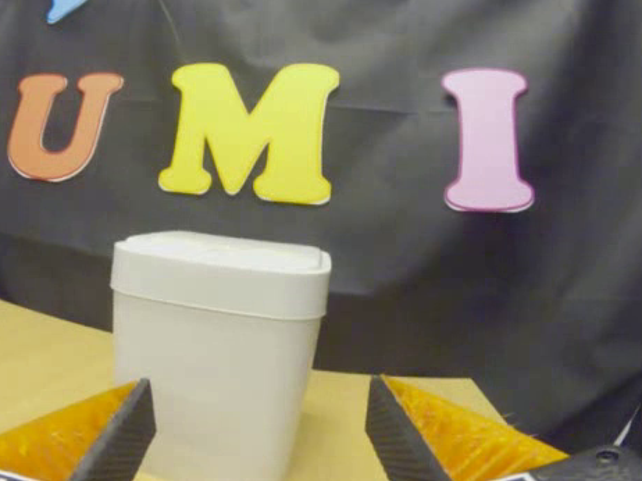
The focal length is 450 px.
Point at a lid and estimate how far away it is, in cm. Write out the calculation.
Pixel: (179, 266)
Opposite edges: (112, 260), (327, 286)
Apparent size = sqrt((327 - 112)^2 + (286 - 260)^2) = 217 px
Physical size ≈ 18.7 cm
Depth = focal length * physical size / apparent size = 450 * 18.7 / 217 = 38.8 cm
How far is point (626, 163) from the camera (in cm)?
63.5
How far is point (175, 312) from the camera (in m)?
0.361
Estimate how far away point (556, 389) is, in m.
0.642
